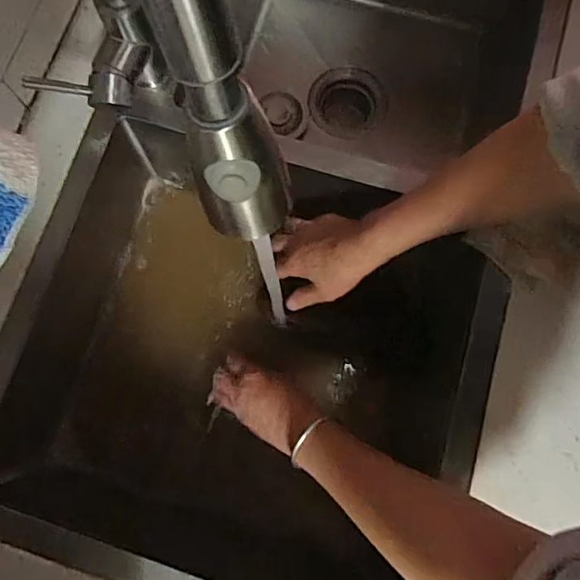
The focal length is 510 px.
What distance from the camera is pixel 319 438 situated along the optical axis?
1.527ft

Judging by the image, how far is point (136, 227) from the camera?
0.642 meters

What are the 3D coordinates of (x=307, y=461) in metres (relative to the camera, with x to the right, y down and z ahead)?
(0.014, 0.154, 0.473)

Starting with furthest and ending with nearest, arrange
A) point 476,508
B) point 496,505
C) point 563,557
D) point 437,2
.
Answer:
point 437,2 > point 496,505 > point 476,508 > point 563,557

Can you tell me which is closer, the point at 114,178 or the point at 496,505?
the point at 496,505

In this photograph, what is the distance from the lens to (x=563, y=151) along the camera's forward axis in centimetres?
37.4

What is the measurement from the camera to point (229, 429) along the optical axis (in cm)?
64.0

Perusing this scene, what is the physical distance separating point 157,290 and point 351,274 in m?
0.284

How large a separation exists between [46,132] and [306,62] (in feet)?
1.387

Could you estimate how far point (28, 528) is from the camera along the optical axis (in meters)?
0.434

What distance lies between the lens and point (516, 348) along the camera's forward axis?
1.565 ft

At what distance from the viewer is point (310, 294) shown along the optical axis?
21.47 inches

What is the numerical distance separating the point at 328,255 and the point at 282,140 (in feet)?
0.402

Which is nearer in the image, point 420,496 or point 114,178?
point 420,496

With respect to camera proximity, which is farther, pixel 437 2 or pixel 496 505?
pixel 437 2

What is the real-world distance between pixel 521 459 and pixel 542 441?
25 mm

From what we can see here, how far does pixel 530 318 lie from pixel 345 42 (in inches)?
19.71

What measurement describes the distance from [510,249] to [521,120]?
0.408 ft

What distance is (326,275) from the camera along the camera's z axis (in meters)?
0.519

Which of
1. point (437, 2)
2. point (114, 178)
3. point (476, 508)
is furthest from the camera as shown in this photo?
point (437, 2)

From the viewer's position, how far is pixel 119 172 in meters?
0.613

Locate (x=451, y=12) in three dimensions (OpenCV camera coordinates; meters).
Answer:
(0.251, -0.437, 0.783)

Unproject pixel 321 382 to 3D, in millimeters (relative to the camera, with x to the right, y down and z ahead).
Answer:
(36, 108, 622)
